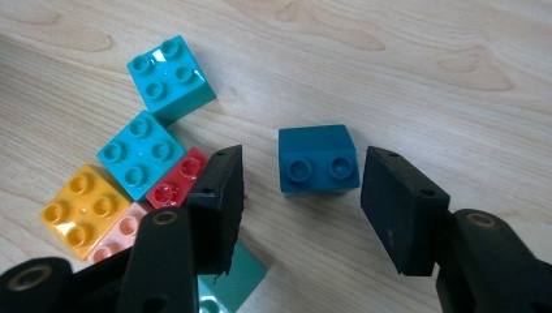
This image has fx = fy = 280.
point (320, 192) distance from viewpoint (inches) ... 4.7
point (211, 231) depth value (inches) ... 2.9
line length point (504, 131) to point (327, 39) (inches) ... 4.0
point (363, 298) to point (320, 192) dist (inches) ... 2.1
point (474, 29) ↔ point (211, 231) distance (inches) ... 6.8
